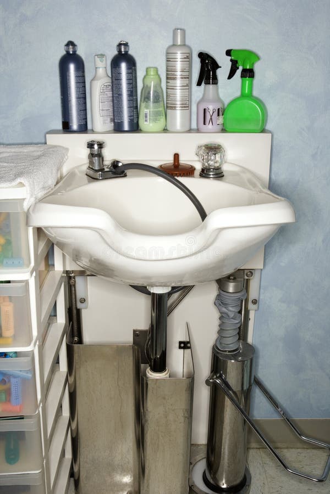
Prompt: I'm curious how wide the dark blue bottle located at (73, 90) is. (in centimetres)
Response: About 6cm, judging by the image.

Prompt: How wide is the white plastic bottle located at (178, 83) where the fingers would close on it? (in centimetres)
Response: I'd put it at 6cm.

Prompt: Looking at the picture, what's the actual width of the spray trigger nozzle located at (208, 69)? (in centimetres)
Response: 5cm, roughly.

Prompt: Do you know how wide the grey flexible hose located at (229, 319) is? (in centimetres)
Response: That'd be about 6cm.

